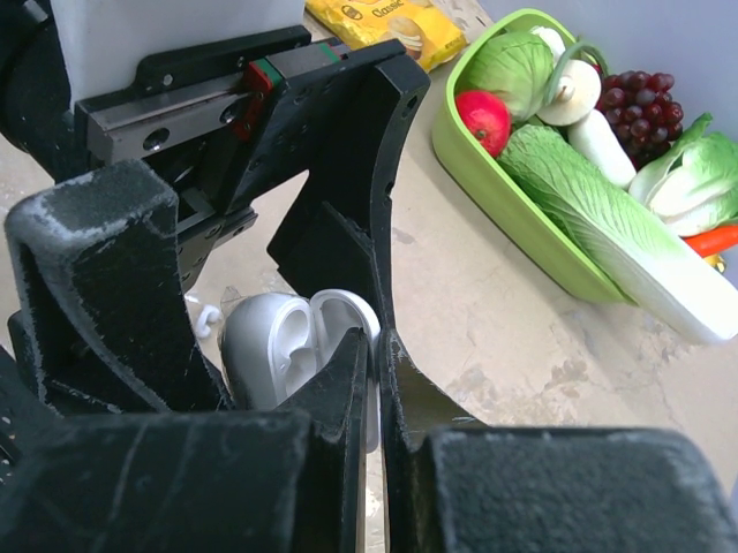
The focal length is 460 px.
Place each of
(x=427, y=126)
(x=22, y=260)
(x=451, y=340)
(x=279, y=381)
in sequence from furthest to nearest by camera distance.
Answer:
(x=427, y=126)
(x=451, y=340)
(x=279, y=381)
(x=22, y=260)

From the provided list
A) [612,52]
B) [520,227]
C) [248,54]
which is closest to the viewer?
[248,54]

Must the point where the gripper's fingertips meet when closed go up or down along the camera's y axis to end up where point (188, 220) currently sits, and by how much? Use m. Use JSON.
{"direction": "up", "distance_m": 0.036}

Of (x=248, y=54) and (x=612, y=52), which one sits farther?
(x=612, y=52)

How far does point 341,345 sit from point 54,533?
97 millimetres

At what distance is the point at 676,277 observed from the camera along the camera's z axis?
43.5 centimetres

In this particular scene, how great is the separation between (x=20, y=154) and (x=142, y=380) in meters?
0.374

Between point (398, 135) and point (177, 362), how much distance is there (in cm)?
9.3

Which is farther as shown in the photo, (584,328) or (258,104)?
(584,328)

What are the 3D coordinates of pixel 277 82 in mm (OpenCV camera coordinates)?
(-23, -47, 105)

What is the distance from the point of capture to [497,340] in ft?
1.645

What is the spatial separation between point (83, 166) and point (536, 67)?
0.506 m

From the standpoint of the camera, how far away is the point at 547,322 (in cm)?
53.7

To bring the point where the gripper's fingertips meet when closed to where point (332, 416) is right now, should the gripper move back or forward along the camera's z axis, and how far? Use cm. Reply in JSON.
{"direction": "back", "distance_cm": 7.2}

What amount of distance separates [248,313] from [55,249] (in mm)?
69

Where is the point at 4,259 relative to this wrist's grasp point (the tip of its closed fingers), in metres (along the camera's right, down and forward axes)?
(-0.281, -0.036, 0.189)

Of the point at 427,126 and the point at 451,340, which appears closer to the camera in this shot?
the point at 451,340

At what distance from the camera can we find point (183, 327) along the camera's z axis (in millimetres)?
101

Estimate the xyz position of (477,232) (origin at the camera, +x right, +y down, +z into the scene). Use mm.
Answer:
(117, -60, 532)

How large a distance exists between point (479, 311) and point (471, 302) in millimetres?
14

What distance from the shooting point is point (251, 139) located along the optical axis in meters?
0.117

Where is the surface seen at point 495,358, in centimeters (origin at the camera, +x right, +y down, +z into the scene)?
(12.7, 8.2, 49.3)

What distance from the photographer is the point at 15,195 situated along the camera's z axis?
0.352 meters

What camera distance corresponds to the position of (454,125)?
0.459 meters

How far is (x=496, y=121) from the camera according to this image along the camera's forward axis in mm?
474

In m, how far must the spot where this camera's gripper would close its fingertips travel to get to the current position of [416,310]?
0.323

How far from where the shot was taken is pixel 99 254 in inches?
2.81
